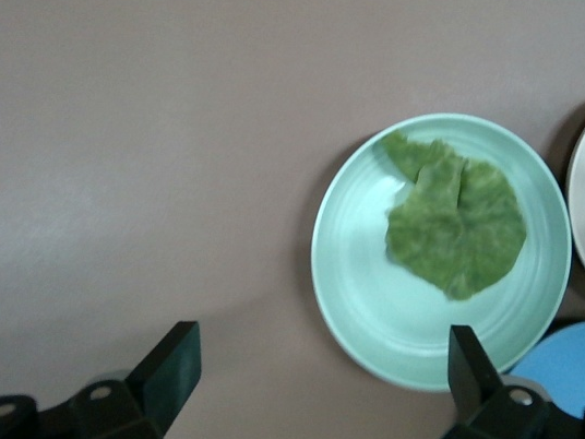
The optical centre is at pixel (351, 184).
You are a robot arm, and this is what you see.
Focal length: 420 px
Input: Camera-frame coordinates of the wrinkly green lettuce leaf (x right, y down, z forward), in m?
Output: [0.076, 0.034, 0.309]
